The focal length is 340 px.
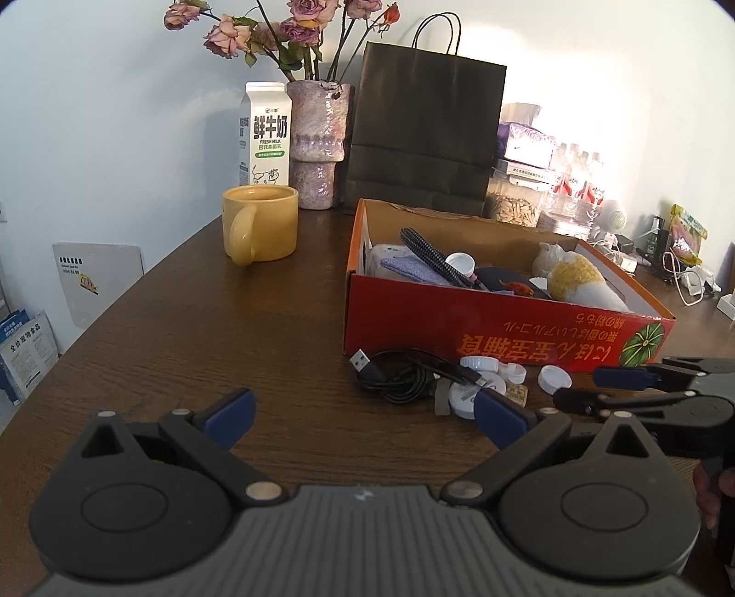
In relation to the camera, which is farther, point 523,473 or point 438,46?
point 438,46

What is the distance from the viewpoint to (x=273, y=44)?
471 millimetres

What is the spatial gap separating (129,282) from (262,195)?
2.210 feet

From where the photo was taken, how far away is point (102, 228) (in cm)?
74.6

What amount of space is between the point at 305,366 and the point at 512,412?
17.5cm

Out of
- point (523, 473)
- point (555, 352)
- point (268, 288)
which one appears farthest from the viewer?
point (268, 288)

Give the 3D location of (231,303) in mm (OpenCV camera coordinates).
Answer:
(-128, -3, 314)

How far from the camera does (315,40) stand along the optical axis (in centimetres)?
41.0

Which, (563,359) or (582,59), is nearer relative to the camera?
(563,359)

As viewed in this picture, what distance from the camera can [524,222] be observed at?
1.949 ft

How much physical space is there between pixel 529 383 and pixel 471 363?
0.063 metres

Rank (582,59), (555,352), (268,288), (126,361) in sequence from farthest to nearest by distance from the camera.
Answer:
(582,59) > (268,288) > (555,352) > (126,361)

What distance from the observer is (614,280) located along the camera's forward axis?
345mm

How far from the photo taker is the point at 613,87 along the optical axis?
20.38 inches

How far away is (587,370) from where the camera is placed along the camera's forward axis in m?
0.268

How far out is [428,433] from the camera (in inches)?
8.16

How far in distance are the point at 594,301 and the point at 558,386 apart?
3.98 inches

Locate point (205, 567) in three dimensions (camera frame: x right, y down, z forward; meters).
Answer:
(-0.024, 0.039, 0.036)

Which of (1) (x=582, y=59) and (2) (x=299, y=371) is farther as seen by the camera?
(1) (x=582, y=59)

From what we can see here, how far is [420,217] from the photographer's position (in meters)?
0.428

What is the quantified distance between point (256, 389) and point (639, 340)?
33.7 centimetres

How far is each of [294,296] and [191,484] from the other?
0.287 m

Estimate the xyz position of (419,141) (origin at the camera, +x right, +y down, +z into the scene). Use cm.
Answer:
(9.4, -28.8, 54.4)
